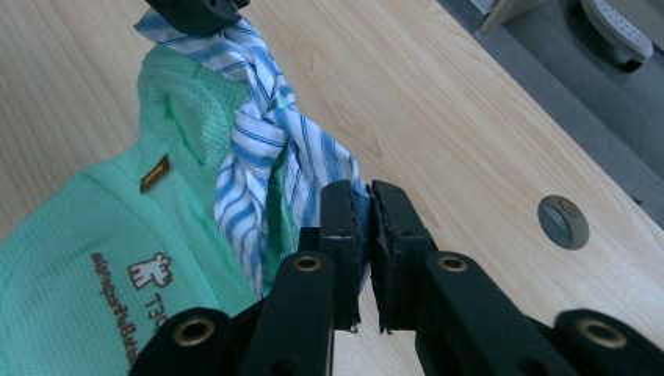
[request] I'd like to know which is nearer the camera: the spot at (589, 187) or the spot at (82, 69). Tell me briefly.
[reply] Looks like the spot at (82, 69).
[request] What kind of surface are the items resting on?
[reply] A light wood-grain tabletop
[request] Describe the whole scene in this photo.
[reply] A mint-green textured garment with a brown animal motif and lettering lies on a light wooden table, with a knotted blue and white striped fabric at its neck. Black gripper jaws are in the foreground, near the striped fabric, and another dark gripper is at the top edge. A round hole in the table and a grey floor can be seen to the right.
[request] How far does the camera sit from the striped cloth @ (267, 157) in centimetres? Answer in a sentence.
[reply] I'd say 9.8 centimetres.
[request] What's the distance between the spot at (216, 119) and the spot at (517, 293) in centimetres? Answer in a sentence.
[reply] It's about 24.2 centimetres.
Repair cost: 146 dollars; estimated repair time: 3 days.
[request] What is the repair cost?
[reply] 146 dollars
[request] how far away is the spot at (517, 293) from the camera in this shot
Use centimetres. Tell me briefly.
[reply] About 25.1 centimetres.
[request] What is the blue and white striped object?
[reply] It is a piece of fabric tied in a knot.
